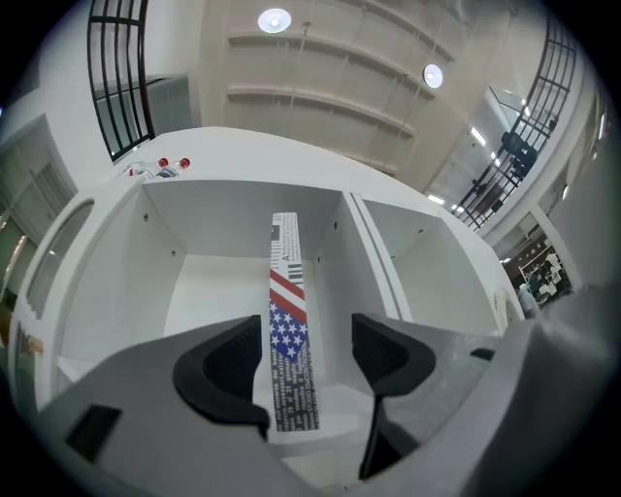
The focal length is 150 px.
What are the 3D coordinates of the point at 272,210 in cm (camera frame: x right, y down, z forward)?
(-7.5, -6.9, 27.2)

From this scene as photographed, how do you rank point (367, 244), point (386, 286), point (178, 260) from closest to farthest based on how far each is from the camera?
point (386, 286), point (367, 244), point (178, 260)

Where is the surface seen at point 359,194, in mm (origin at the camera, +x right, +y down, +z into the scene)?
(91, -98, 263)

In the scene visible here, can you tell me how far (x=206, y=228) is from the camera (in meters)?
0.28

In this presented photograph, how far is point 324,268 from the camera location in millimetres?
332

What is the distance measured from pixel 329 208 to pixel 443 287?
349 mm

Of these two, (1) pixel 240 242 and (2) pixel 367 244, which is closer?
(2) pixel 367 244

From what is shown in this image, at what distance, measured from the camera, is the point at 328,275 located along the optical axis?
0.31 m

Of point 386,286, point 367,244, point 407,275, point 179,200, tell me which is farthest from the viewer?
point 407,275

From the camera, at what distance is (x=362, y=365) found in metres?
0.07

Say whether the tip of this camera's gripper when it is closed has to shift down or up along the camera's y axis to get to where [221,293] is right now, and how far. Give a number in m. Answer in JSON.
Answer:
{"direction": "down", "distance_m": 0.066}

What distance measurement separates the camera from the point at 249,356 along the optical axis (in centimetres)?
7.0

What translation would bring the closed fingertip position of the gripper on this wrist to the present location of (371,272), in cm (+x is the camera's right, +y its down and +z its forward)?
(6.4, -2.2, 5.7)

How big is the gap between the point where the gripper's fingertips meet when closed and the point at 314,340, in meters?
0.28

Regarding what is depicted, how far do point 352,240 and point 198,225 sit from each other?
31.7cm

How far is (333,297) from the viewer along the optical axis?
276mm

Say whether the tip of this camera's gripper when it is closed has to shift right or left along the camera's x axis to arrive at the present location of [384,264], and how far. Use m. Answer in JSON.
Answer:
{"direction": "right", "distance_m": 0.084}

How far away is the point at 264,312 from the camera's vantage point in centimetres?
32.7

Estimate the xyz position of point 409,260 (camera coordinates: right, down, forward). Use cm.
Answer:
(31.0, 4.6, 41.1)

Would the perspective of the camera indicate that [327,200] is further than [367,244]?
Yes

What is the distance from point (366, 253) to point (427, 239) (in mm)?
313

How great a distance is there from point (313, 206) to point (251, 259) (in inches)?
9.39

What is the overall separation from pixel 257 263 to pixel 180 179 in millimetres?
270

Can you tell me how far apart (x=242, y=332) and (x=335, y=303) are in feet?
0.74

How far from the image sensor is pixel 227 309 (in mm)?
310

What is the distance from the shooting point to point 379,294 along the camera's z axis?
149 mm

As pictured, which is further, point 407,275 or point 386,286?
point 407,275
